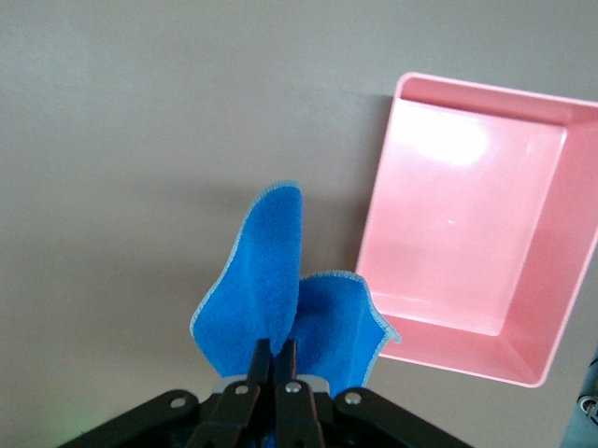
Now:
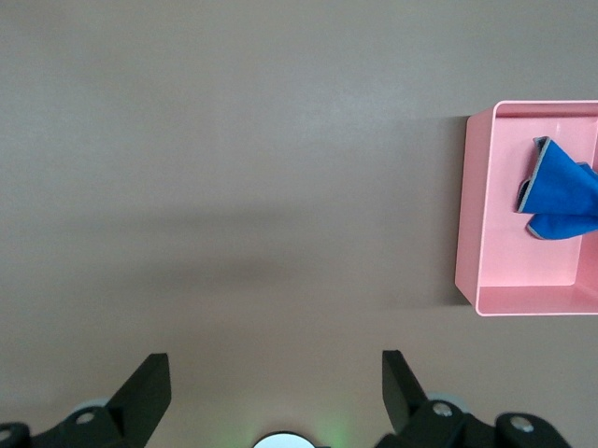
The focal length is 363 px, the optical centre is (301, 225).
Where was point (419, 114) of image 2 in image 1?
[333, 84]
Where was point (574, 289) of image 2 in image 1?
[496, 343]
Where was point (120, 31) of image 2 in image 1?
out of view
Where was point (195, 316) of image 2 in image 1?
[53, 276]
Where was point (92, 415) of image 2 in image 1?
on the gripper
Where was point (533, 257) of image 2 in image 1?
[452, 291]
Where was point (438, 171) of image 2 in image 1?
[348, 161]
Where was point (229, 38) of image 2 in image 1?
out of view
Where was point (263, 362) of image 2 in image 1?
[122, 343]
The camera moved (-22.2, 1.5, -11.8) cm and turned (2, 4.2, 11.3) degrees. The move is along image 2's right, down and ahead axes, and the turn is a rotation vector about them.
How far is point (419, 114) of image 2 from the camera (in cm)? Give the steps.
Same point in image 1: (333, 84)
Lens distortion: small
Corrected for the turn = (333, 84) rotated by (-2, -4.2, -11.3) degrees = (280, 98)
Shift in x = 280 - 419 = -139 px
Pixels from centre = 280 - 301 = -21 px
Depth = (focal length * move right - pixels from centre * move ahead) / shift = (363 * (-22.2) - (-21) * (-11.8)) / (-139) = (-8058.6 - 247.8) / (-139) = -8306.4 / (-139) = 59.8 cm
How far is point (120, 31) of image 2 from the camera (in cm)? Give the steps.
Same point in image 1: out of view, so can't triangulate
Depth by eye ≈ 57.0 cm
